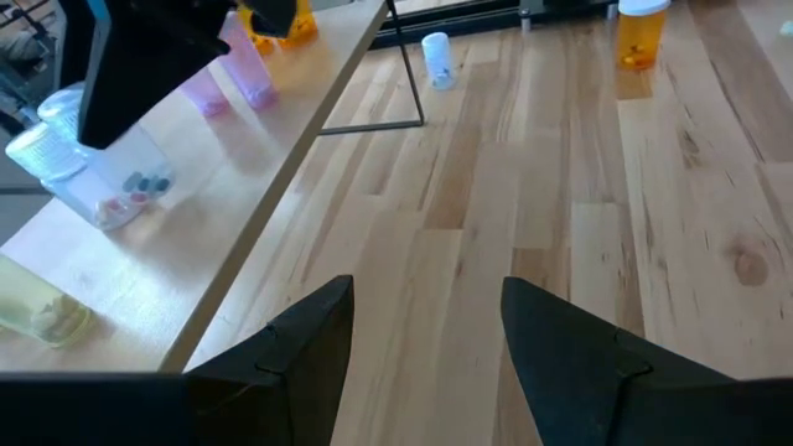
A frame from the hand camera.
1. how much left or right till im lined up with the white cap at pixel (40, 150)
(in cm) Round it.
Something like 20 cm left.
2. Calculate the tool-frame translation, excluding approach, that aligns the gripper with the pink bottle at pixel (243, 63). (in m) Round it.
The gripper should go 0.12 m left and 0.07 m up.
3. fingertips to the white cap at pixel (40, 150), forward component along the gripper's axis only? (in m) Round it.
0.11 m in the pointing direction.
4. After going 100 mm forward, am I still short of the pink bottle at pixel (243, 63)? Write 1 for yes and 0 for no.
1
